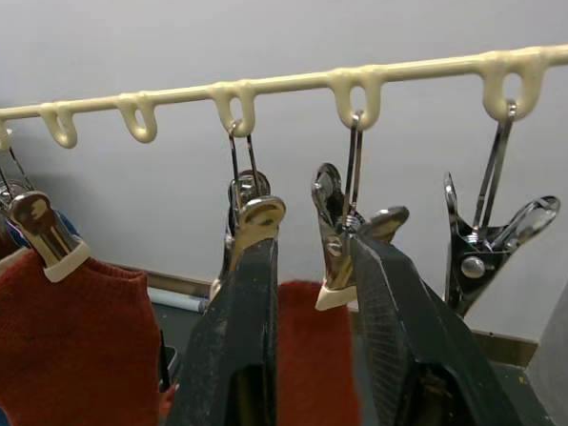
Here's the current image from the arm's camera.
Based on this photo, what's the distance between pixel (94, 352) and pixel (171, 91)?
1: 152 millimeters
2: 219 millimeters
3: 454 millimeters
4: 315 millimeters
1
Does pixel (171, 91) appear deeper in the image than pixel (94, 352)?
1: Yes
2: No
2
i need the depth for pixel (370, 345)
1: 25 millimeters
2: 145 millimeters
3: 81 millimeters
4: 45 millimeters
3
